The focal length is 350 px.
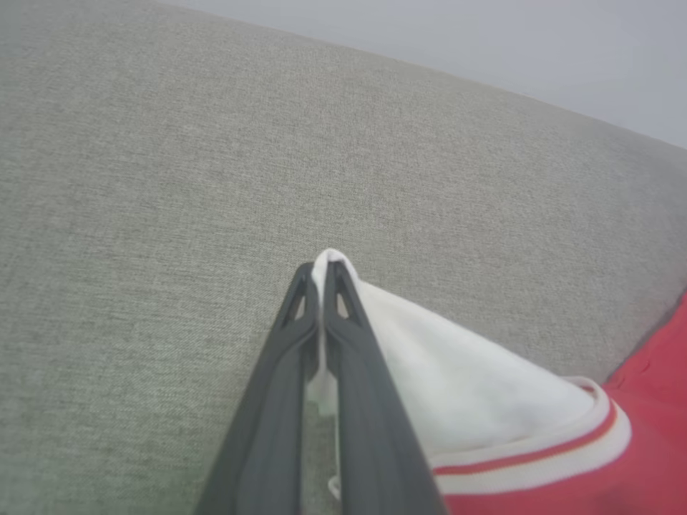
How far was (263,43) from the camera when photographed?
31.1 cm

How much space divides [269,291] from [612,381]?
0.19m

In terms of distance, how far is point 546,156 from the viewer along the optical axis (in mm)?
303

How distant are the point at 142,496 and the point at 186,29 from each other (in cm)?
33.5

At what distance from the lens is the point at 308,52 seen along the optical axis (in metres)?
0.32

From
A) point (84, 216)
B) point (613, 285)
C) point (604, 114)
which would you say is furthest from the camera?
point (604, 114)

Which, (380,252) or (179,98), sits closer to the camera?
(380,252)

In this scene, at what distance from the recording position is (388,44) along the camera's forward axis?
1.650 feet

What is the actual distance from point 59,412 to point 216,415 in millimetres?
55

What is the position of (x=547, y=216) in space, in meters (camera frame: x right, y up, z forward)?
(0.145, 0.030, 0.251)

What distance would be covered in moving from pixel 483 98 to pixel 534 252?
19.3cm

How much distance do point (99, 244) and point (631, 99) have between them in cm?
77.2

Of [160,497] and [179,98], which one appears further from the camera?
[179,98]

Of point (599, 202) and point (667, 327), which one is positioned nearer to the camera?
point (667, 327)

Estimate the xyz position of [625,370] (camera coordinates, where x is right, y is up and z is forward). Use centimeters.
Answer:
(15.6, -6.3, 19.4)

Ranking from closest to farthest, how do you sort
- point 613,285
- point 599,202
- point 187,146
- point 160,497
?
point 160,497, point 187,146, point 613,285, point 599,202

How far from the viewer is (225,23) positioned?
302mm

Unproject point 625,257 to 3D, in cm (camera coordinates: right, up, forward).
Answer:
(20.2, 0.0, 24.9)

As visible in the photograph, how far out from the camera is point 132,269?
15.6 centimetres

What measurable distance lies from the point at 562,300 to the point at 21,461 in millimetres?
264

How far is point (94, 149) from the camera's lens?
18.6 cm

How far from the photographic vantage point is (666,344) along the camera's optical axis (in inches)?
8.33

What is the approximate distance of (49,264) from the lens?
148mm
